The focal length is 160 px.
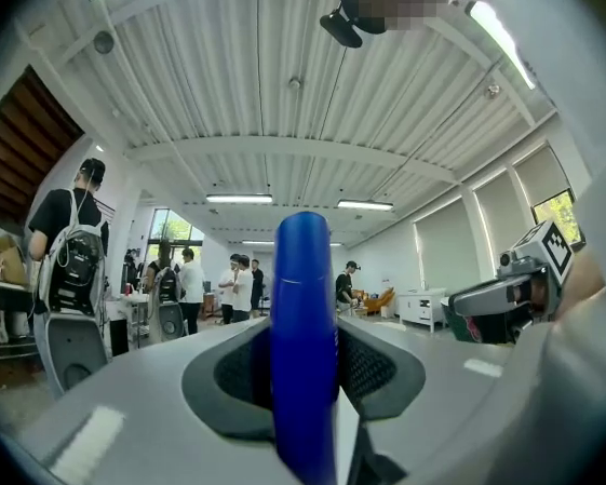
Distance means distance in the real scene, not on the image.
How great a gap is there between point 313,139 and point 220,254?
5299 millimetres

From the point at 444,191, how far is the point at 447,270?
1674 millimetres

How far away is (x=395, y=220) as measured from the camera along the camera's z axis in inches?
163.20

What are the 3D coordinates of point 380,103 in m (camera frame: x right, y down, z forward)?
(0.830, -1.488, 1.305)

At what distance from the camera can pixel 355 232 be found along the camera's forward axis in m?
5.29

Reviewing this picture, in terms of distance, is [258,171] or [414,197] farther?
[414,197]

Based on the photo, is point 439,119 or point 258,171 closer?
point 439,119

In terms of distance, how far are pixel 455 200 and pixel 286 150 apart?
3485mm

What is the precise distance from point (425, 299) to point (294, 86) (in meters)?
4.03

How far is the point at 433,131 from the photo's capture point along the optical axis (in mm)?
1448

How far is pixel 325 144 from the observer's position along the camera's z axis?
1883 millimetres

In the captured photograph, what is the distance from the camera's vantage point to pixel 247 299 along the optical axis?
90.64 inches

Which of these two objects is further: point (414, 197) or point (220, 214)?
point (220, 214)

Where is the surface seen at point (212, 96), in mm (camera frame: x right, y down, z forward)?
(-932, -1474, 1181)

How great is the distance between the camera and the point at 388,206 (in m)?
2.98

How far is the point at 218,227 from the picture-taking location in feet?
16.04

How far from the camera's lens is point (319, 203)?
364.7cm

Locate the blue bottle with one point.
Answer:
(306, 328)
